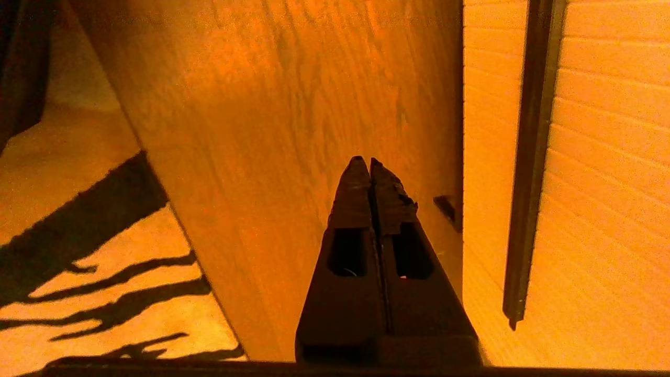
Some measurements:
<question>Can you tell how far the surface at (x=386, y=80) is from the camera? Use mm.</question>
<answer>Approx. 508mm.</answer>
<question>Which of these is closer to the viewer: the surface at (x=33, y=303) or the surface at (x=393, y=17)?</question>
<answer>The surface at (x=393, y=17).</answer>
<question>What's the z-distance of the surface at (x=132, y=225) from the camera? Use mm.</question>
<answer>Approx. 545mm.</answer>
